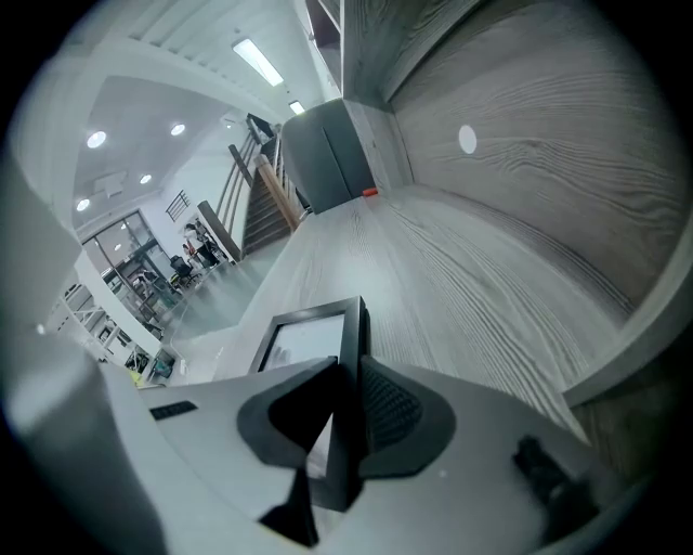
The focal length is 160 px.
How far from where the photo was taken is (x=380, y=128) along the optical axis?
15.69 inches

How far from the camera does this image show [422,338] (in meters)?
0.114

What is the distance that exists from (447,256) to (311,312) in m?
0.161

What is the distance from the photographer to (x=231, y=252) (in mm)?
2716

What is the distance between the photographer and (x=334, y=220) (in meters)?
0.466

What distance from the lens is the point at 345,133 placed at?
0.501 m

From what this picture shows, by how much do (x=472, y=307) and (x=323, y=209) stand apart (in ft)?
2.382

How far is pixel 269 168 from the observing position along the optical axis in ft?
6.532

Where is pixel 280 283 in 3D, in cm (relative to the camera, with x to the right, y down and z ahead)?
(-12.2, 1.1, 27.9)

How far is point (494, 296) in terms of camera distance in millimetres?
112

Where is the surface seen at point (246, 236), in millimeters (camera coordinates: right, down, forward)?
(-2177, -849, 3074)

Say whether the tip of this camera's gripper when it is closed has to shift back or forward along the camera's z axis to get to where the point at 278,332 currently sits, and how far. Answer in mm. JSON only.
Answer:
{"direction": "forward", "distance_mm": 48}

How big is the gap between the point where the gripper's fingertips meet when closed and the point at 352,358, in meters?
0.013

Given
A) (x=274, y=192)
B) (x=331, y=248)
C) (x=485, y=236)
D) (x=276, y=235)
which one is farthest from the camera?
(x=276, y=235)

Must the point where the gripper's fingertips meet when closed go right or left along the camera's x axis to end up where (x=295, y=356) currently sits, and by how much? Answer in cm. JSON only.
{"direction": "left", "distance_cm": 4.1}

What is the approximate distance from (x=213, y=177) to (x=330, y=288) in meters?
4.241

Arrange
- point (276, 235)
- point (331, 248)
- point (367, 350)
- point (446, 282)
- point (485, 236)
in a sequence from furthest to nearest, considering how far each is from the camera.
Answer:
1. point (276, 235)
2. point (331, 248)
3. point (485, 236)
4. point (446, 282)
5. point (367, 350)

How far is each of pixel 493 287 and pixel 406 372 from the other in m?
0.111

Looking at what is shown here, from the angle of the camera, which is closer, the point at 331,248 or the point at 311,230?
the point at 331,248

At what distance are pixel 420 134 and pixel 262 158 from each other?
2491mm

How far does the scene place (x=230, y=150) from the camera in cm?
299.1

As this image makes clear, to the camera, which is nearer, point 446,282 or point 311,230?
point 446,282

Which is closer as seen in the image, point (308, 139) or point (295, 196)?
point (308, 139)

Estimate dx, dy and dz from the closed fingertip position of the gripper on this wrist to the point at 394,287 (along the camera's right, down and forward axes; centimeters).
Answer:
(5.4, -4.2, 6.1)

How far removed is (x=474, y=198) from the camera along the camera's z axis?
0.247 metres

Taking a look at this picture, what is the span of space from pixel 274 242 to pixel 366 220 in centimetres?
280.2

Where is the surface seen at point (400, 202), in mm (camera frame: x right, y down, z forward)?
(126, -188, 380)
